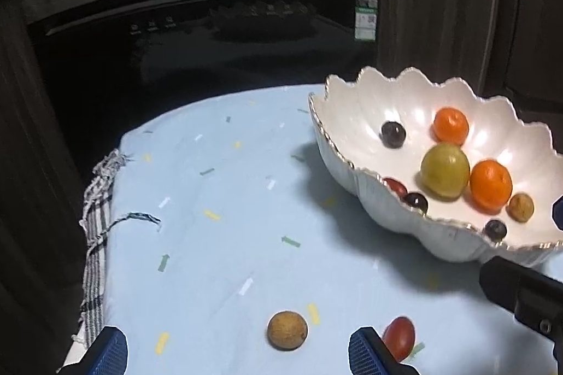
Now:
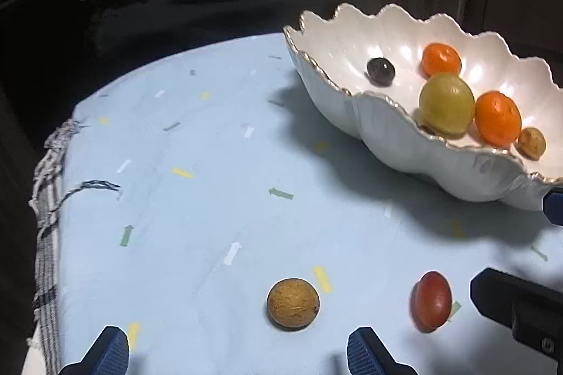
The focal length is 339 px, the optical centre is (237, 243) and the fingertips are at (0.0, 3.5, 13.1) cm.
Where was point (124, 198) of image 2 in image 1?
[163, 231]
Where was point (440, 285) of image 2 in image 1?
[406, 328]
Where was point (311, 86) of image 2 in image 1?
[324, 153]
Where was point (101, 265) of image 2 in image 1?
[141, 284]
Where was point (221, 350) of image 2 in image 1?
[228, 359]
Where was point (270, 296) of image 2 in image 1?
[270, 323]
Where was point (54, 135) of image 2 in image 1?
[103, 163]
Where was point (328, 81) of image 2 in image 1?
[337, 153]
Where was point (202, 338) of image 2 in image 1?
[215, 348]
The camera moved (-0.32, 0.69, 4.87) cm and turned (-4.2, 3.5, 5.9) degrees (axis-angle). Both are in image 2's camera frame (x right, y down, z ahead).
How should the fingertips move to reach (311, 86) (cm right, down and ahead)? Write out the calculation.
In image 1: (324, 153)
Lens distortion: too large to triangulate
Depth ≈ 18.6 cm
Right of the camera ≈ 4.5 cm
Down from the camera ≈ -9.5 cm
Offset = (right, down, depth) - fingertips = (4.5, -9.5, 18.6) - (0.0, 3.5, 13.1) = (4.5, -13.0, 5.5) cm
If I closed now, would that point be between the fingertips? no
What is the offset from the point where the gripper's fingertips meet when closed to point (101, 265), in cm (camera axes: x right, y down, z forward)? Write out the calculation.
In image 1: (141, 284)
Lens distortion: too large to triangulate
Depth ≈ 17.4 cm
Right of the camera ≈ -7.4 cm
Down from the camera ≈ 1.2 cm
Offset = (right, down, depth) - fingertips = (-7.4, 1.2, 17.4) - (0.0, 3.5, 13.1) = (-7.4, -2.3, 4.3) cm
If I closed now, would that point be between the fingertips? no
